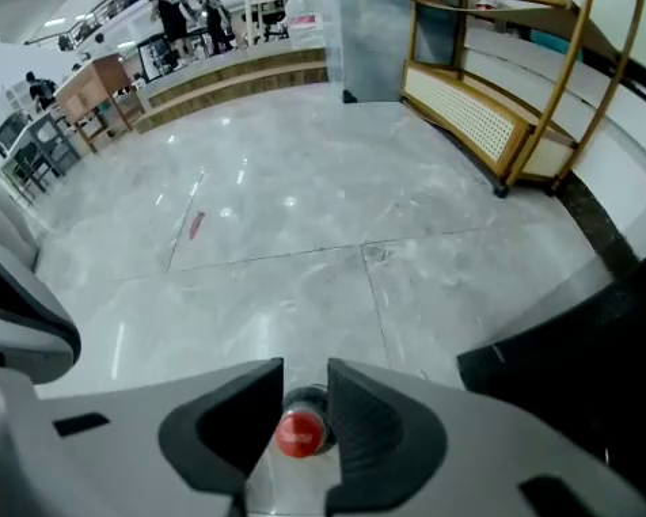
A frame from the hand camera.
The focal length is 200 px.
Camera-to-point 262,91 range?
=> Somewhere near 1104 mm.
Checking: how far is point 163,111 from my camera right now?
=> It's about 1031 mm away.
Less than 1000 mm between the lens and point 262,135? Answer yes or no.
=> Yes.
